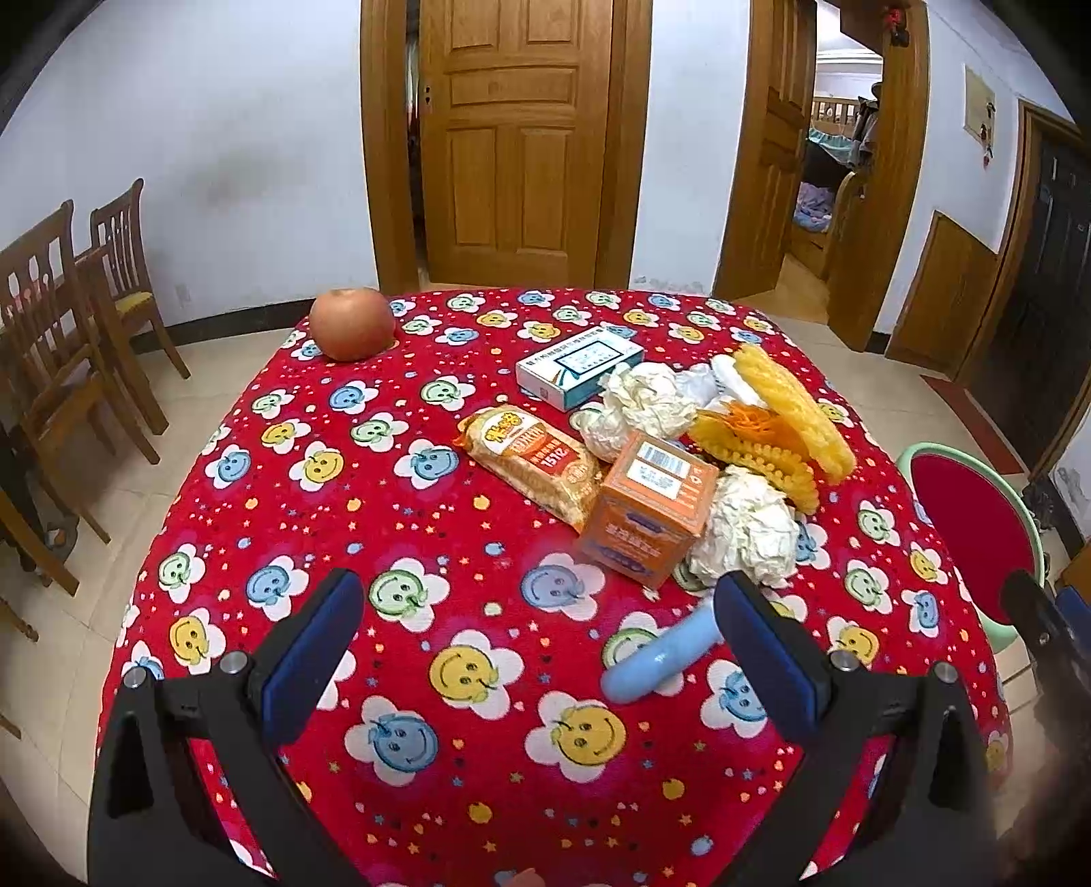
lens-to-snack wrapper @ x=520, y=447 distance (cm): 23
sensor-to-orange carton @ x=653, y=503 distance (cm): 16
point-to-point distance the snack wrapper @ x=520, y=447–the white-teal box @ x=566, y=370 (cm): 8
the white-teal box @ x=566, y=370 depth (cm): 29
